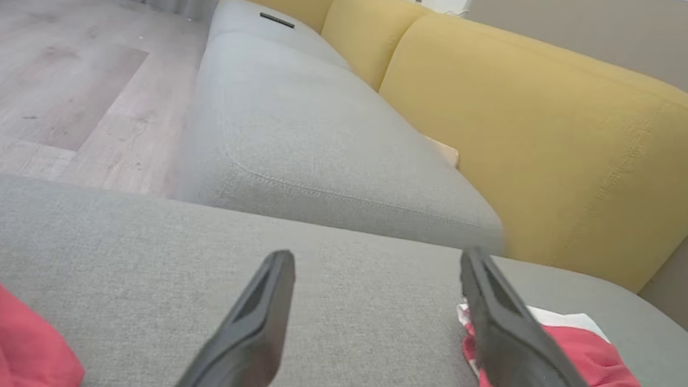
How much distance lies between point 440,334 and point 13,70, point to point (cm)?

About 164.4 cm

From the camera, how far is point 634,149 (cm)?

About 66.3 cm

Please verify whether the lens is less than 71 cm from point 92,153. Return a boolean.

False

